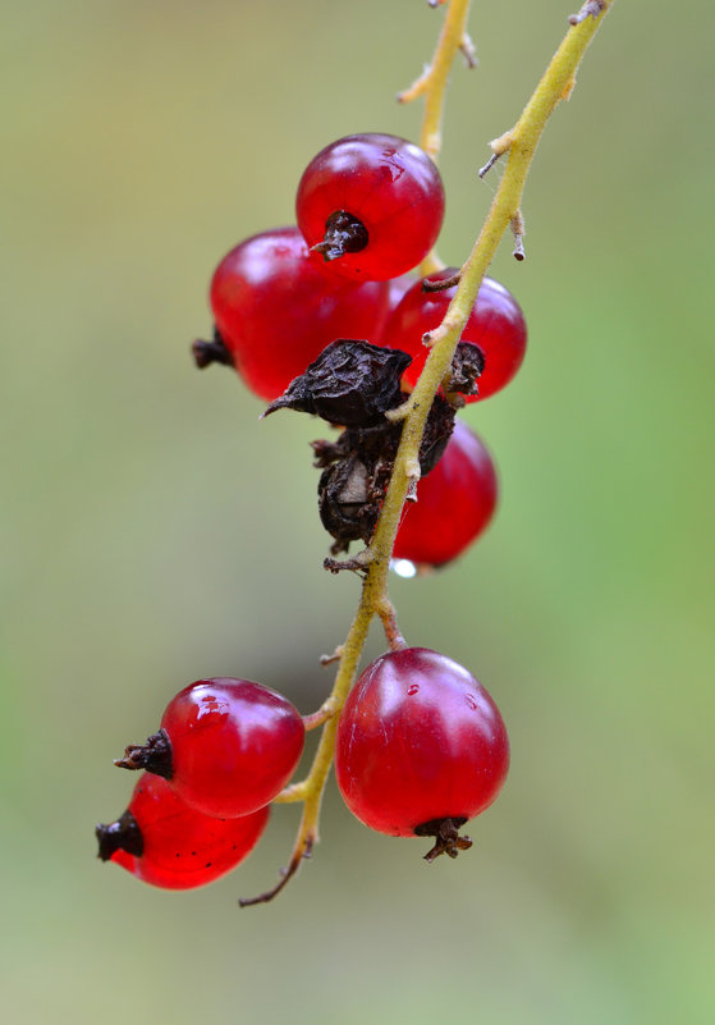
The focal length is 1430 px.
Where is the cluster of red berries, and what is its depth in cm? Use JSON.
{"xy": [347, 375], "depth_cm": 7.2}
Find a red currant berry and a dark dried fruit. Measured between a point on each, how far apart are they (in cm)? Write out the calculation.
Red currant berry: at (420, 747), depth ~ 6.9 cm
Dark dried fruit: at (369, 472), depth ~ 7.4 cm
Difference across the image ~ 1.4 cm
Depth difference = 7.4 - 6.9 = 0.5 cm
Straight-line distance = sqrt(difference across the image**2 + depth difference**2) = sqrt(1.4**2 + 0.5**2) = 1.5 cm
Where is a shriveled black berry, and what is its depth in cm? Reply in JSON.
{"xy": [348, 384], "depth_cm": 7.2}
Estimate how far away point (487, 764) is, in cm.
6.9
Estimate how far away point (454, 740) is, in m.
0.069
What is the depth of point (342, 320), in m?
0.081
